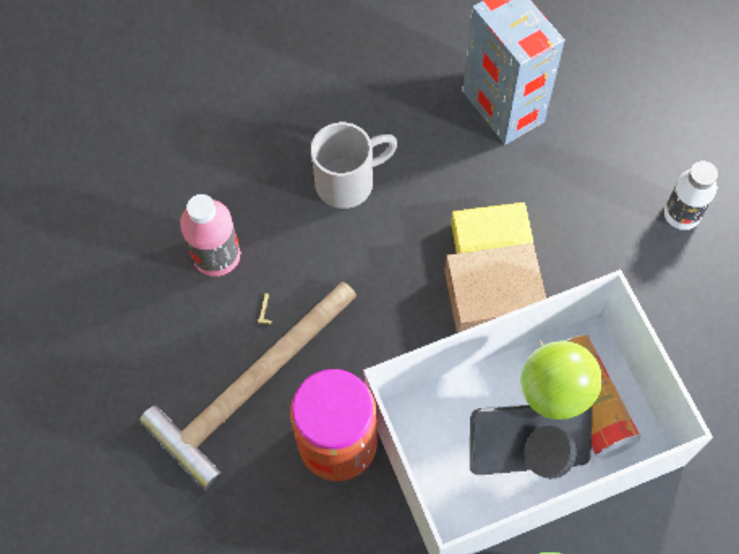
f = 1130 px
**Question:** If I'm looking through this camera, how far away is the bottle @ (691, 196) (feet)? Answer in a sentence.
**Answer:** As far as I can tell, the bottle @ (691, 196) is 4.3 ft from the camera.

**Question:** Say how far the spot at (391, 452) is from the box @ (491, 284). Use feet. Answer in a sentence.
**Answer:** From the spot at (391, 452) to the box @ (491, 284) it is 0.7 ft.

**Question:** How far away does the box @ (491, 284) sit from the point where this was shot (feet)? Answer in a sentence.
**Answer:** The box @ (491, 284) has a depth from the camera of 4.3 ft.

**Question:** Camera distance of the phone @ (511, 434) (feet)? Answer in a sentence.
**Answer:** The estimated depth of the phone @ (511, 434) from the camera is 3.9 ft.

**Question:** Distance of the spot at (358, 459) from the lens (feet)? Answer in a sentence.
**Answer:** From where the picture was taken, the spot at (358, 459) is about 4.0 ft away.

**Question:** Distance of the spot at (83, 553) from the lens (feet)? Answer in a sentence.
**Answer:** The distance from the camera to the spot at (83, 553) is 4.1 ft.

